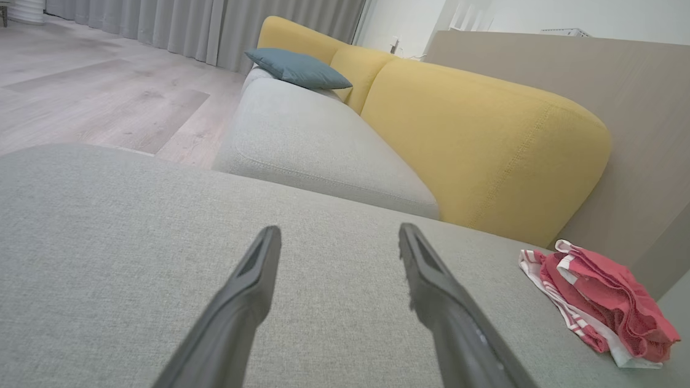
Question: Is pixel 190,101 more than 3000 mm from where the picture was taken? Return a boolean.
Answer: false

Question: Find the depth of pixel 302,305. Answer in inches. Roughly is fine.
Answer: I'd estimate 10 in.

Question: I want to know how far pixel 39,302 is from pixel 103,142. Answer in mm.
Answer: Approximately 1204 mm.

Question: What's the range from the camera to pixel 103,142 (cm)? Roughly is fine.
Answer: Roughly 111 cm from the viewpoint.

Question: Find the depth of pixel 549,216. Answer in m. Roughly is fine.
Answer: Looks like 0.78 m.

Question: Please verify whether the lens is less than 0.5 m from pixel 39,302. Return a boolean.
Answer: true

